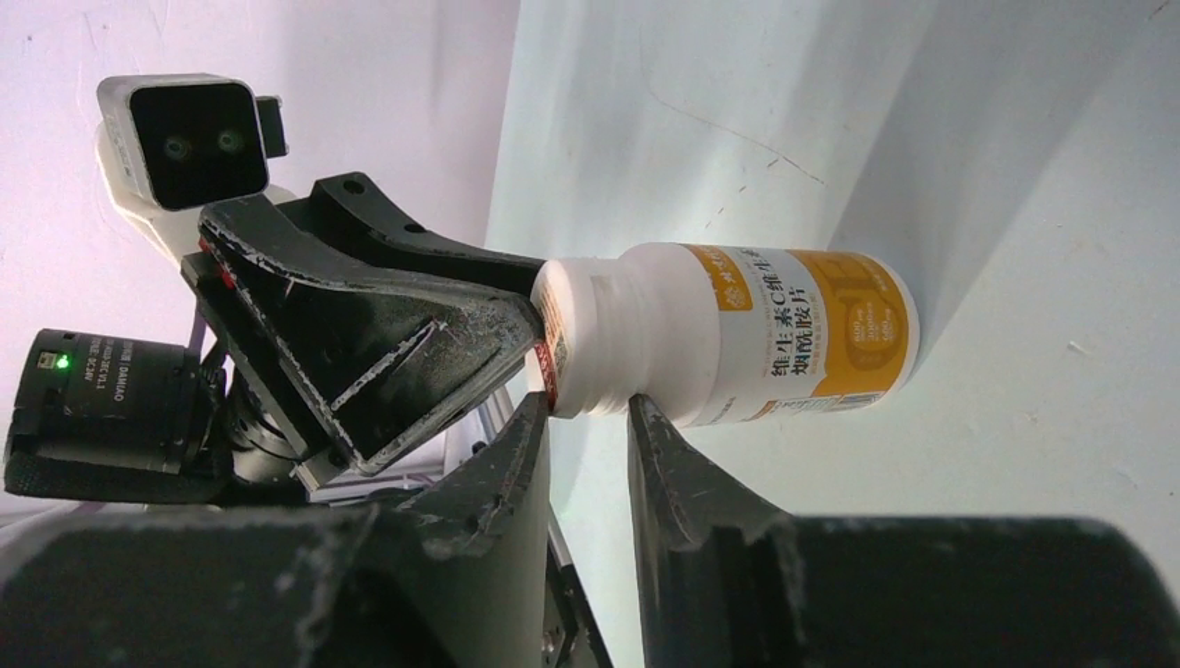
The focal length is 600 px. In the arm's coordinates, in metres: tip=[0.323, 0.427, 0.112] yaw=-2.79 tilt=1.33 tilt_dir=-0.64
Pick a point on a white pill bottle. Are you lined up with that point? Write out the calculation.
White pill bottle: pixel (747, 333)
Spot straight below the gripper: (823, 399)
Offset right in the picture ≈ 0.017 m (measured parallel to the ground, though from here the point appears left of the landing spot)
Offset up in the picture ≈ 0.017 m
Picture right, in the arm's axes = (cos(yaw), sin(yaw)) = (cos(-2.79), sin(-2.79)) = (-0.939, -0.344)
Picture up, in the arm's axes = (-sin(yaw), cos(yaw)) = (0.344, -0.939)
Move = offset right · picture right + offset up · picture up = 0.017 · (-0.939, -0.344) + 0.017 · (0.344, -0.939) = (-0.010, -0.022) m
Target = tip + move = (0.323, 0.427) + (-0.010, -0.022) = (0.313, 0.405) m
Distance to move = √((-0.010)² + (-0.022)²) = 0.024 m
Lined up (within 0.02 m)? 0.024 ≥ 0.02, so no
